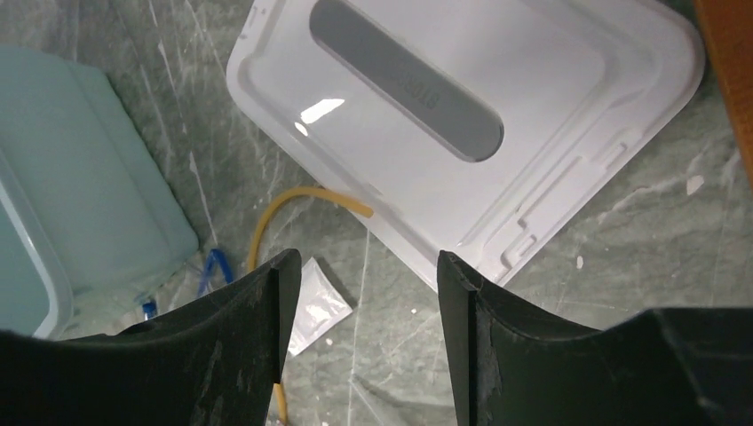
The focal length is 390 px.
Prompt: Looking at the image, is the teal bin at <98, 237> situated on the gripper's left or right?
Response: Left.

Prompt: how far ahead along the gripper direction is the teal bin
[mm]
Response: Approximately 107 millimeters.

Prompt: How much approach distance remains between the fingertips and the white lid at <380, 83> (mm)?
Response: Approximately 160 millimeters.

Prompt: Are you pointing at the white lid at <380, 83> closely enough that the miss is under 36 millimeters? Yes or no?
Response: Yes.

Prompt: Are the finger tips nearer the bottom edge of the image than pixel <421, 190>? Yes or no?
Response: Yes.

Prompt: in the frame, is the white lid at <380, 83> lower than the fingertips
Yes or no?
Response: No.

